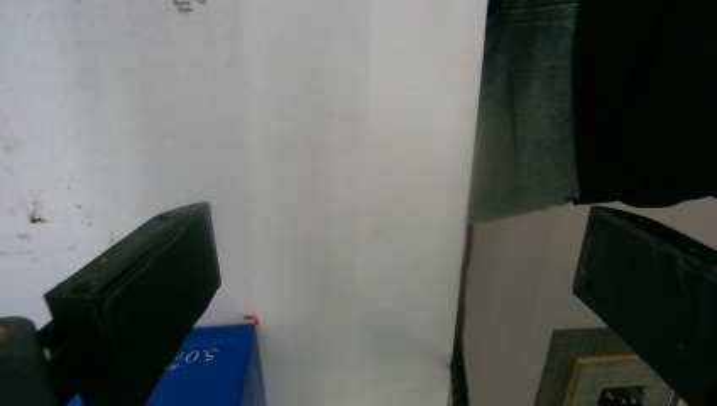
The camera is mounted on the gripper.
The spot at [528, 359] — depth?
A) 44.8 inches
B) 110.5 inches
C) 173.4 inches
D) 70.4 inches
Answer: A) 44.8 inches
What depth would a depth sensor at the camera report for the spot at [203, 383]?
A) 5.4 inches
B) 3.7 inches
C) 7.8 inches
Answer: C) 7.8 inches
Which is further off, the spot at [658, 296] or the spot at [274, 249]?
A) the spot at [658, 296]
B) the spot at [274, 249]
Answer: B) the spot at [274, 249]
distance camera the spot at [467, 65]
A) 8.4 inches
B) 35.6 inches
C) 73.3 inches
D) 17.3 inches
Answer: A) 8.4 inches
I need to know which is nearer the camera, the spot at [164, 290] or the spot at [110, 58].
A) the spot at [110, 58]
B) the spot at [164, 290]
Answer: B) the spot at [164, 290]
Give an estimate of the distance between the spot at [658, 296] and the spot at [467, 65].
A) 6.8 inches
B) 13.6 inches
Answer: A) 6.8 inches
